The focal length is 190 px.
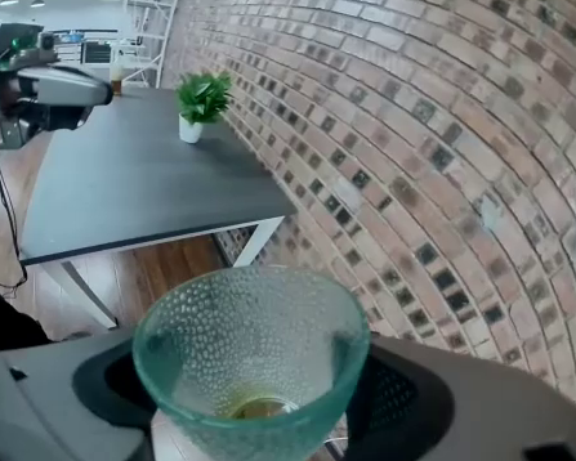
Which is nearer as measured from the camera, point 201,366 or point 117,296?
point 201,366

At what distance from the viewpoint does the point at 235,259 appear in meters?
1.148

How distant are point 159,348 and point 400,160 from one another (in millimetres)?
560

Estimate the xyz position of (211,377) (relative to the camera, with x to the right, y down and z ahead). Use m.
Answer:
(-0.042, 0.089, 0.093)

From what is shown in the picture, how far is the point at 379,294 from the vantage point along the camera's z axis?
54.7 cm

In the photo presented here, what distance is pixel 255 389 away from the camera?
103mm

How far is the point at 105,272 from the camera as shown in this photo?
2.713ft

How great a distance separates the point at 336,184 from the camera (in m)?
0.587

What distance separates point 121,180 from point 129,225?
16.9cm

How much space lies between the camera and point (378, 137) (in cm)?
47.2

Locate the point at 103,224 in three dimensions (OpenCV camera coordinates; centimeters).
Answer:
(-41.8, -1.4, 32.4)

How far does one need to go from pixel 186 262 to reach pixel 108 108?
97.5 cm

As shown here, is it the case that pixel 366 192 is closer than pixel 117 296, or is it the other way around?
pixel 366 192

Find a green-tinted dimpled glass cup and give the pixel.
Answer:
(250,370)

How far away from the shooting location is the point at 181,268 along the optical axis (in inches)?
42.86

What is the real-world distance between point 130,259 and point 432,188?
56.86 inches

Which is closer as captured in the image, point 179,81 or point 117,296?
point 117,296

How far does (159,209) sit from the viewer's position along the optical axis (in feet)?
1.411
